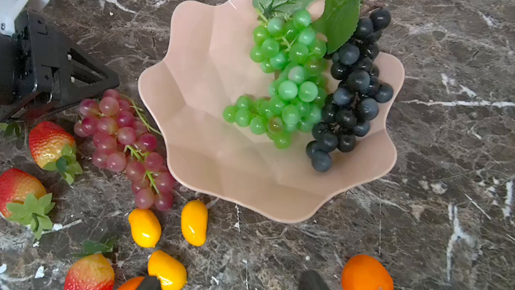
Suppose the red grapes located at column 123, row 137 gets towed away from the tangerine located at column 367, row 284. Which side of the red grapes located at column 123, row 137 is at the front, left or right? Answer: left
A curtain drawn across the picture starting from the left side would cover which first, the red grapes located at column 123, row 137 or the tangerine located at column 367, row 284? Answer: the red grapes
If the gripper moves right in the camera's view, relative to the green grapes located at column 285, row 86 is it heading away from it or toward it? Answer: toward it
